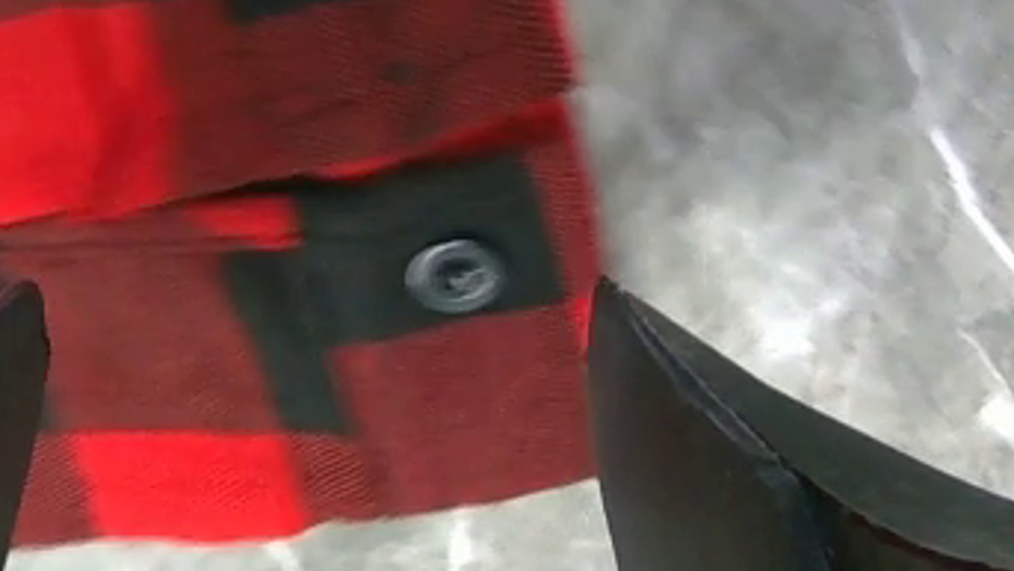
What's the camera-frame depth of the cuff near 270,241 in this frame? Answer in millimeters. 162 mm
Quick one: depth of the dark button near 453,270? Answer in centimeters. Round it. 16 cm
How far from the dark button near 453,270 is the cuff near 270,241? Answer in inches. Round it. 1 in
